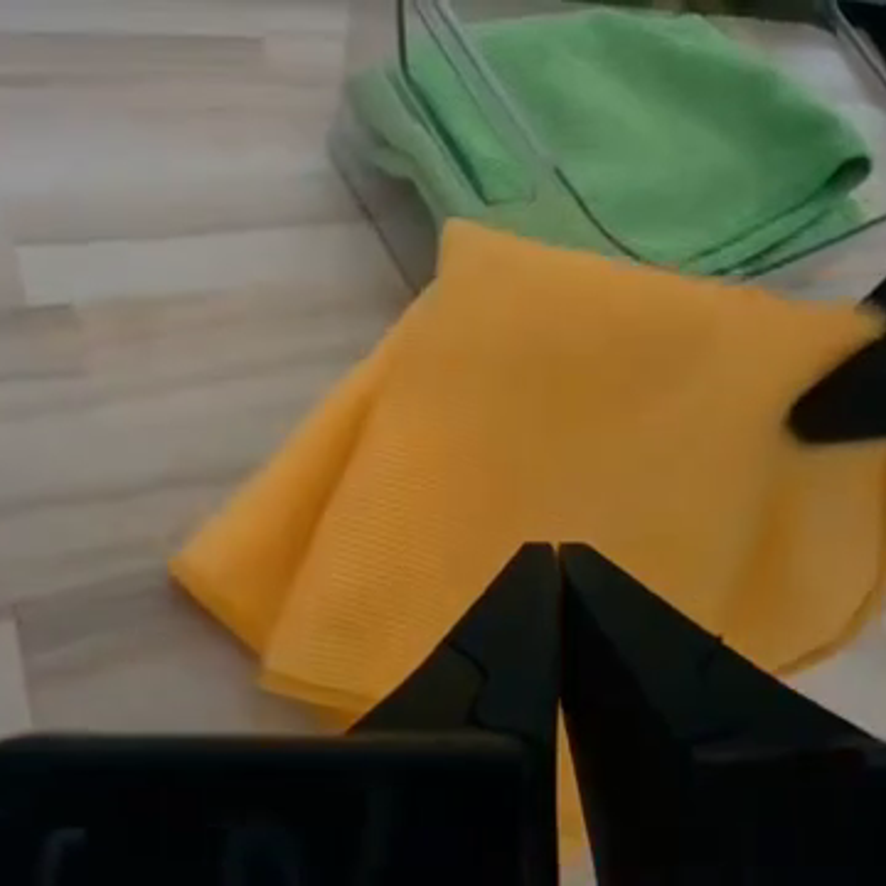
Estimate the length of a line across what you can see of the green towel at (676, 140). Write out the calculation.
Real size: about 21.2 cm
Opposite edges: (360, 76), (862, 178)
Apparent size = sqrt((862 - 360)^2 + (178 - 76)^2) = 512 px
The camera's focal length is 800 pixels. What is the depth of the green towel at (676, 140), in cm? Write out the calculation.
Depth = focal length * real size / apparent size = 800 * 21.2 / 512 = 33.1 cm
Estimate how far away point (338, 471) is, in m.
0.232
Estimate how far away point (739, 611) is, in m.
0.177
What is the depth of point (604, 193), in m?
0.321
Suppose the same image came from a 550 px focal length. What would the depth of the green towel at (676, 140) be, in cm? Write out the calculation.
Depth = focal length * real size / apparent size = 550 * 21.2 / 512 = 22.8 cm
